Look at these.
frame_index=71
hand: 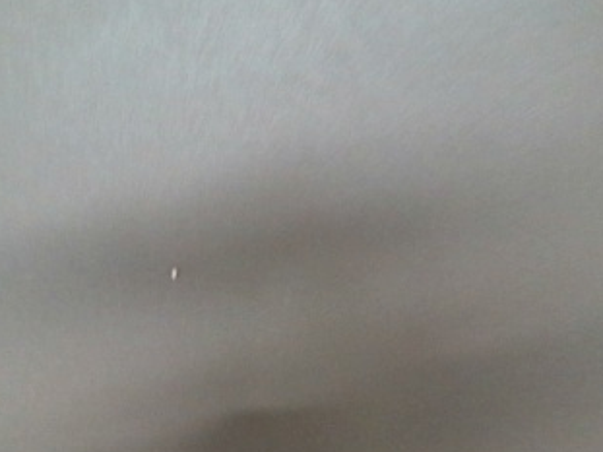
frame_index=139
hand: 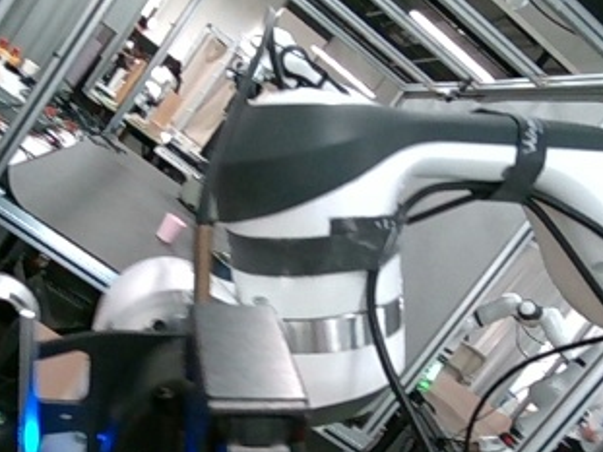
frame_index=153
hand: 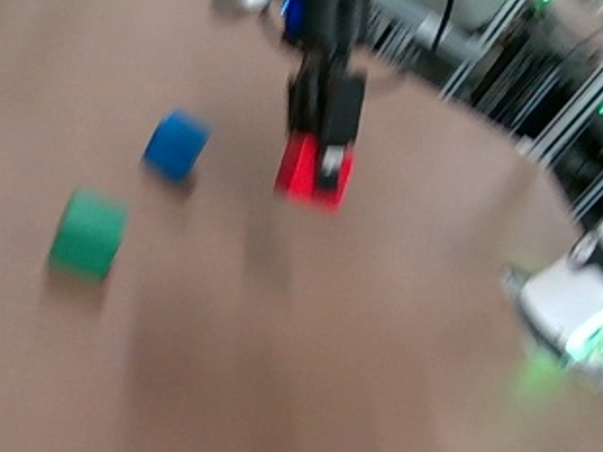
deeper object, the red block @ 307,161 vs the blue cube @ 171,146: the blue cube
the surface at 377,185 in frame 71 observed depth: 23 centimetres
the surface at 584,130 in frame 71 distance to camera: 23 centimetres
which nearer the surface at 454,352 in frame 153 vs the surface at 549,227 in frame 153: the surface at 454,352 in frame 153
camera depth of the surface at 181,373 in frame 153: 62 centimetres
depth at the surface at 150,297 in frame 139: 41 centimetres
